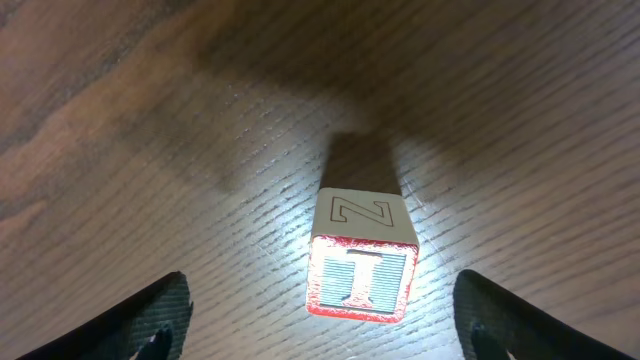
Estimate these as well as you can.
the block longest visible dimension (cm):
4
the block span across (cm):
3
